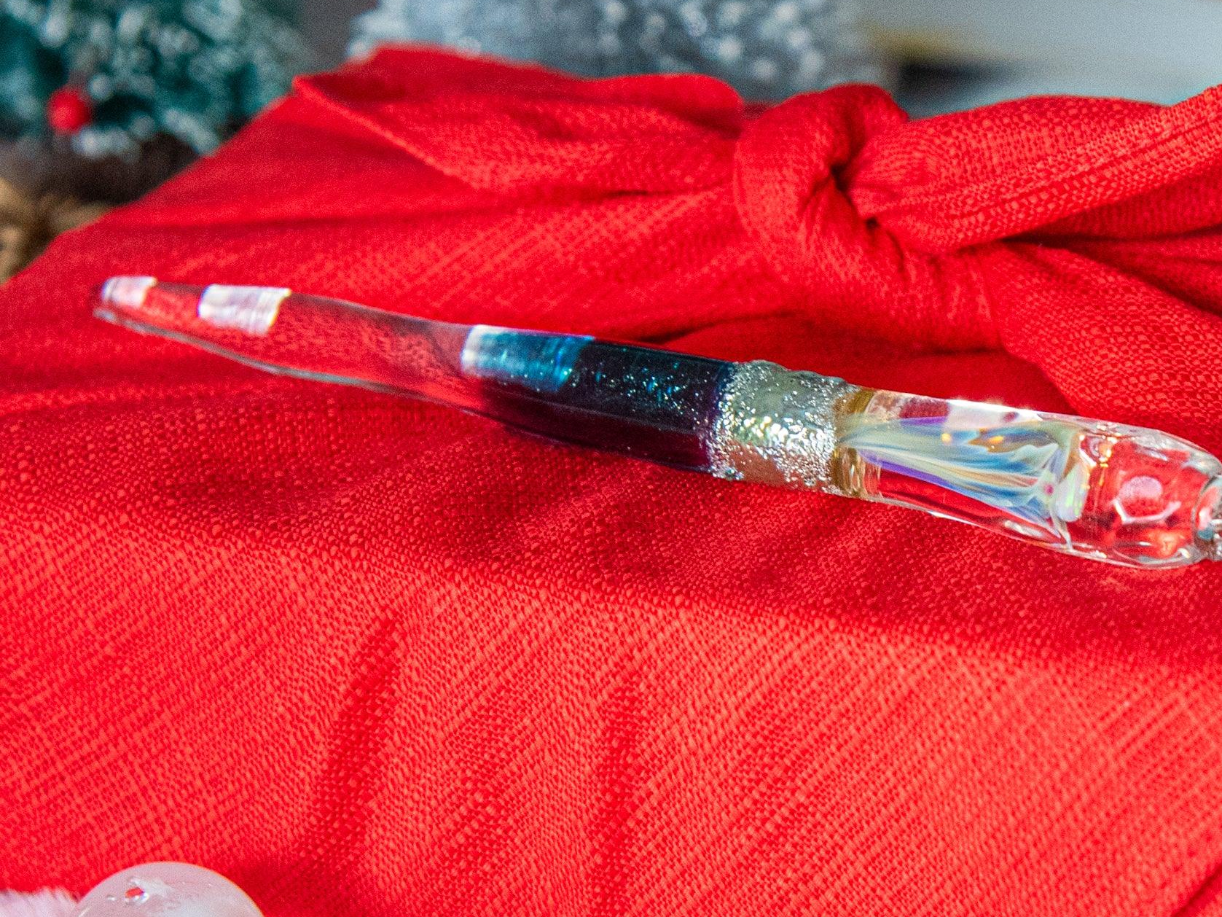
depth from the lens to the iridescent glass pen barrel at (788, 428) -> 30.4 cm
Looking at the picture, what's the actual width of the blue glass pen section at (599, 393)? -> 1.4 cm
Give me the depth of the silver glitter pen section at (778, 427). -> 30.4 cm
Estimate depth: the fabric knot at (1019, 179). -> 31.9 cm
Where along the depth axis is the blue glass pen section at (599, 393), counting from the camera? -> 31.6 cm
